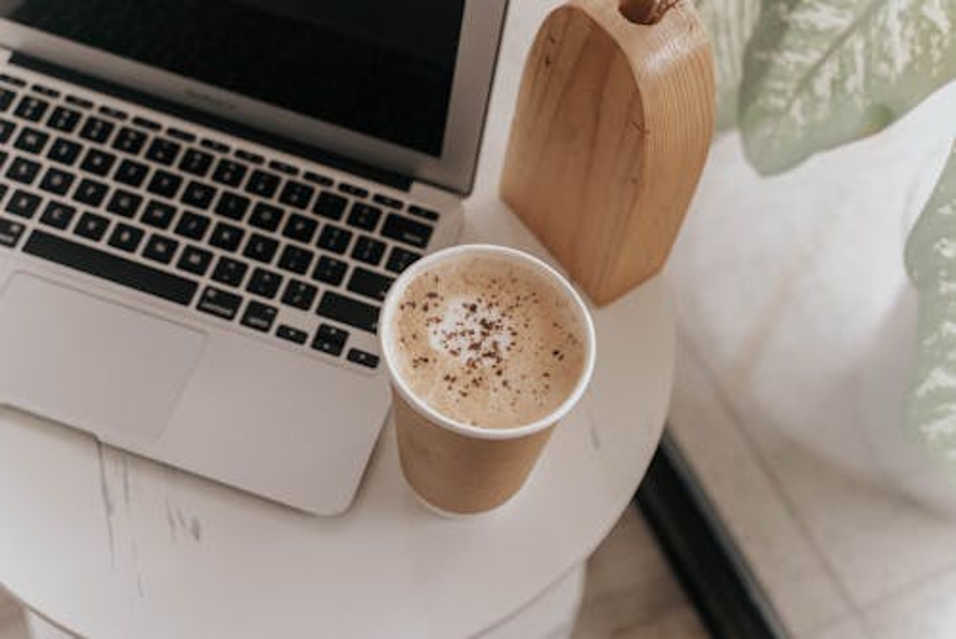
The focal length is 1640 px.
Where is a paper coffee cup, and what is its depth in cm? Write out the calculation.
Position in the image: (459, 444)
Opposite edges: (456, 513), (501, 247)
Size in pixels = √((501 - 456)² + (513 - 247)²) = 270 px
Actual size ≈ 11.8 cm
Depth = focal length · actual size / size in pixels = 1640 · 11.8 / 270 = 71.7 cm
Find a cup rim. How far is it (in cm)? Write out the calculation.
Position in the image: (454, 421)
Opposite edges: (383, 305), (589, 379)
Size in pixels = √((589 - 383)² + (379 - 305)²) = 219 px
Actual size ≈ 9.4 cm
Depth = focal length · actual size / size in pixels = 1640 · 9.4 / 219 = 70.4 cm
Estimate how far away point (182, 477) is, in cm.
78.2
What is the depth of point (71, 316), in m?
0.80
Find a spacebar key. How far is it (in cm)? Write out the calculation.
Position in the image: (109, 266)
Opposite edges: (27, 240), (194, 293)
Size in pixels = √((194 - 27)² + (293 - 240)²) = 175 px
Actual size ≈ 8.7 cm
Depth = focal length · actual size / size in pixels = 1640 · 8.7 / 175 = 81.5 cm
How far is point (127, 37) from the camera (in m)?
0.84
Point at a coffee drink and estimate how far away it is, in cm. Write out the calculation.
Position in the image: (488, 341)
Opposite edges: (394, 314), (582, 370)
Size in pixels = √((582 - 394)² + (370 - 314)²) = 196 px
Actual size ≈ 8.5 cm
Depth = focal length · actual size / size in pixels = 1640 · 8.5 / 196 = 71.1 cm
